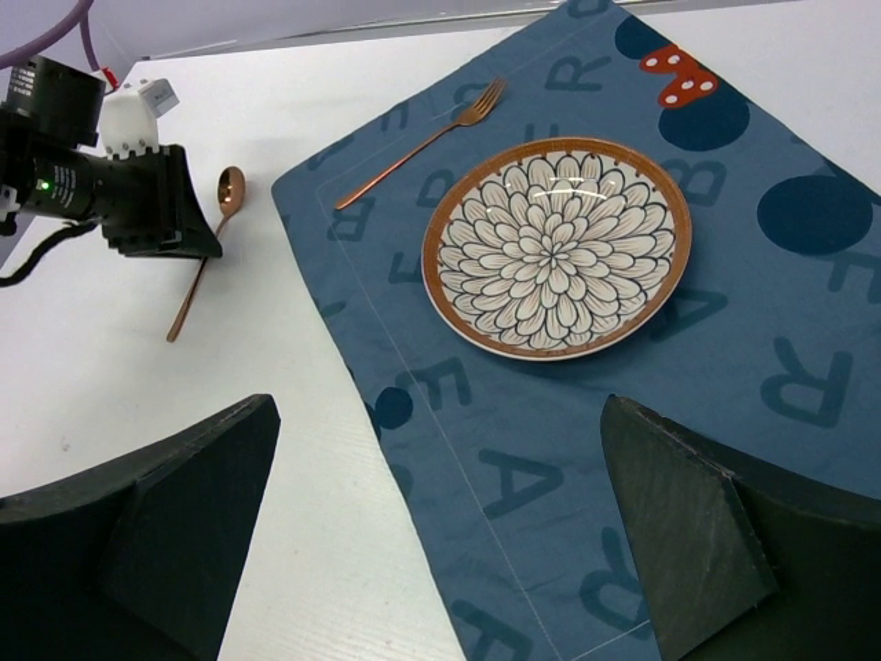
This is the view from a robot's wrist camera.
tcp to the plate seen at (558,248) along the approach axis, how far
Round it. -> about 26 centimetres
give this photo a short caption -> robot setting a table
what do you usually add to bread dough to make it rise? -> yeast
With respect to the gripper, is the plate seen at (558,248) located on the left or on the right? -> right
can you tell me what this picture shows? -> a flower-patterned plate and a copper-coloured fork sit on a blue cloth on a white table, with a robot gripper near a matching spoon and two dark gripper fingers in the foreground.
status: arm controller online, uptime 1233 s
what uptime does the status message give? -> the uptime is 1233 s.
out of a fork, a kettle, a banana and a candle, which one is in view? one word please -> fork
